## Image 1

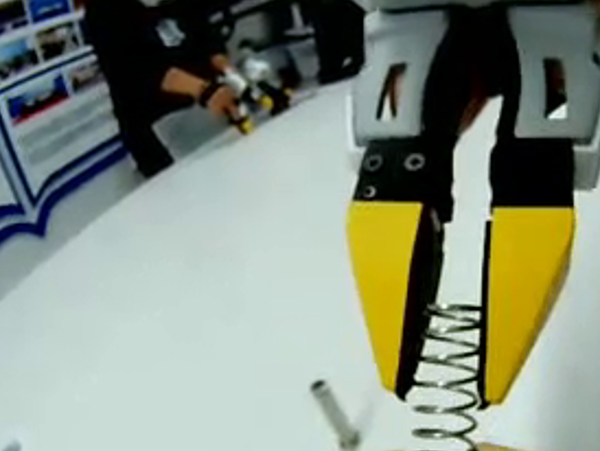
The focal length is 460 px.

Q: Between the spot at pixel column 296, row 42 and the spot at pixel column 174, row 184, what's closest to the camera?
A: spot at pixel column 174, row 184
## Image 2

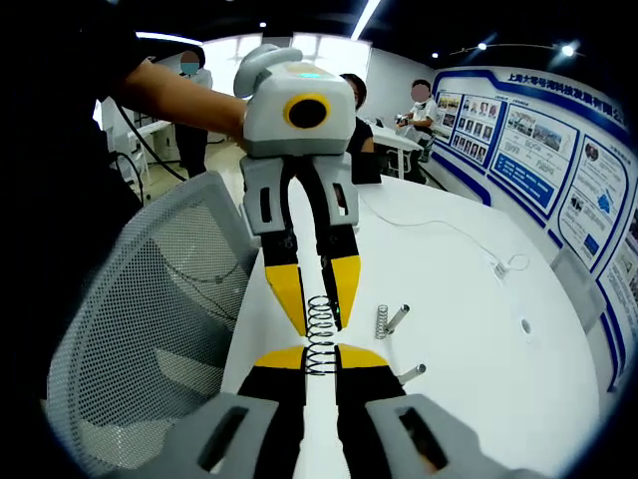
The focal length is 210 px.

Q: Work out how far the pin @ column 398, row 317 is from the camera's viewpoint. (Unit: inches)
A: 9.9
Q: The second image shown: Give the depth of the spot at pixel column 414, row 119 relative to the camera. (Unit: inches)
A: 84.4
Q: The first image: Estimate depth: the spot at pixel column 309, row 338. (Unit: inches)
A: 16.4
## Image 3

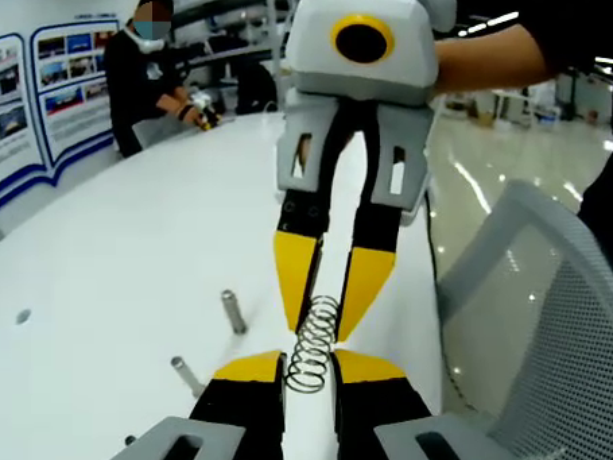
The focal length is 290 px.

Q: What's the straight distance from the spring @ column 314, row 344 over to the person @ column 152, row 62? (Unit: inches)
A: 63.0
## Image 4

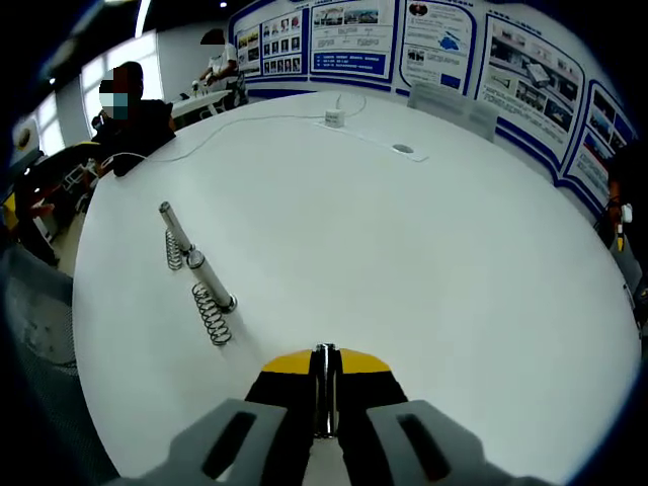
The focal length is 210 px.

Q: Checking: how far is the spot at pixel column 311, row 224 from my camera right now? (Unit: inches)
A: 8.2
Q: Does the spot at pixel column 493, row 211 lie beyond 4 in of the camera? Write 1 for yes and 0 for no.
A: 1
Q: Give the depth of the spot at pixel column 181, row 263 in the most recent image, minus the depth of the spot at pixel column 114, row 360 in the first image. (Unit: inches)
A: -13.3
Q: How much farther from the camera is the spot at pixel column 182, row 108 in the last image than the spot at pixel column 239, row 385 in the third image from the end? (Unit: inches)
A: 43.1
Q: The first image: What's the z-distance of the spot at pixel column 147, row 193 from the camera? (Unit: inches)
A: 46.5
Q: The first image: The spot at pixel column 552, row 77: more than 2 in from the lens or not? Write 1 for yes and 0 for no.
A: 1
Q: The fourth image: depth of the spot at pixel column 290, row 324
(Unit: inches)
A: 5.6
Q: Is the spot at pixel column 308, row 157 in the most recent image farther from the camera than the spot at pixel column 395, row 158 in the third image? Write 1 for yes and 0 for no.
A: 1
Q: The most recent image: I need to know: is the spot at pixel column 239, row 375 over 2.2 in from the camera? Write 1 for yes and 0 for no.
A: 1
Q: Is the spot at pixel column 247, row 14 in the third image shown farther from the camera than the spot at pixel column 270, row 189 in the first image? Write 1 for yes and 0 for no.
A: 1
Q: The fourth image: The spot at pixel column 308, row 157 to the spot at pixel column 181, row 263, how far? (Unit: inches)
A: 9.3
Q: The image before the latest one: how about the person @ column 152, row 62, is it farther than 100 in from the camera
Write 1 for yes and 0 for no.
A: 0
